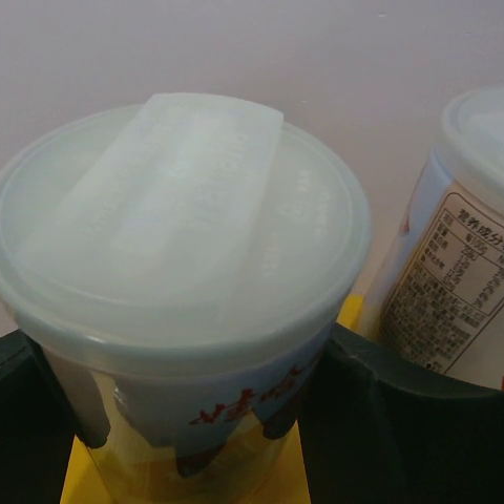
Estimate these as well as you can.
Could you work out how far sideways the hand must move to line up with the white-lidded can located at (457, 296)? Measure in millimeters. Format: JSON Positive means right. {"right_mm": 63}
